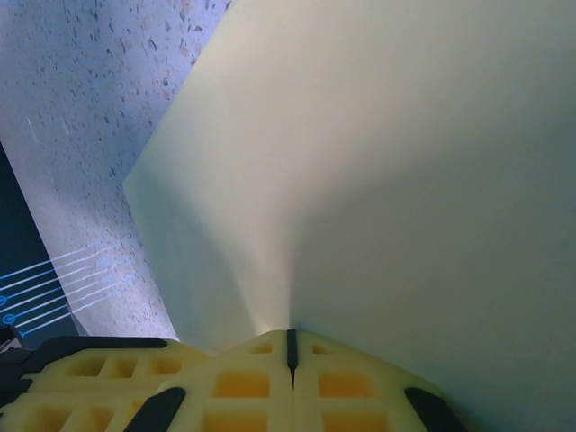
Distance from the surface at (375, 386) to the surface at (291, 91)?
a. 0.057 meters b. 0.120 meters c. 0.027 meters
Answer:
a
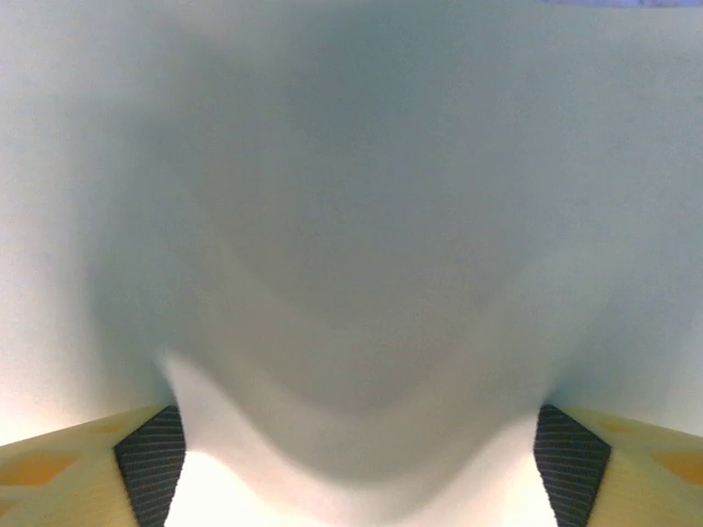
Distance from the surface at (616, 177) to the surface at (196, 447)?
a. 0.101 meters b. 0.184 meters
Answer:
a
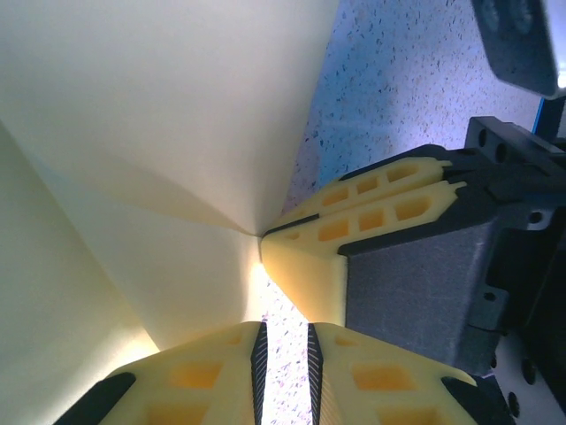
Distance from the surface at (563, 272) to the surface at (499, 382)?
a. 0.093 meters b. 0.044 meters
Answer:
b
